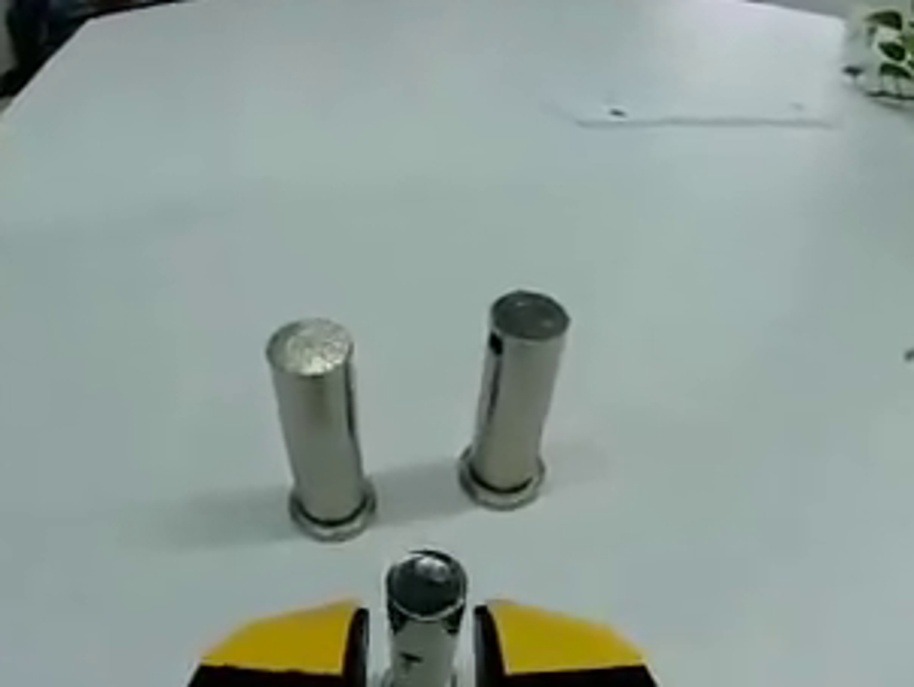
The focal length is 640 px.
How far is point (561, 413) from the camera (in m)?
0.213
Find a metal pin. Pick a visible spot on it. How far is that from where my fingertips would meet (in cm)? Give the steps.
Where the fingertips would meet: at (426, 630), depth ≈ 11.6 cm
Metal pin: at (313, 352), depth ≈ 14.3 cm
Ahead = object depth - fingertip depth = 14.3 - 11.6 = 2.7 cm
Right of the fingertips ≈ -2.5 cm
Down from the fingertips ≈ -5.3 cm
Distance = sqrt(ahead^2 + right^2 + down^2) = sqrt(2.7^2 + (-2.5)^2 + (-5.3)^2) = 6.5 cm
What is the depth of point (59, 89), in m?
0.501
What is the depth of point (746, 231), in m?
0.310
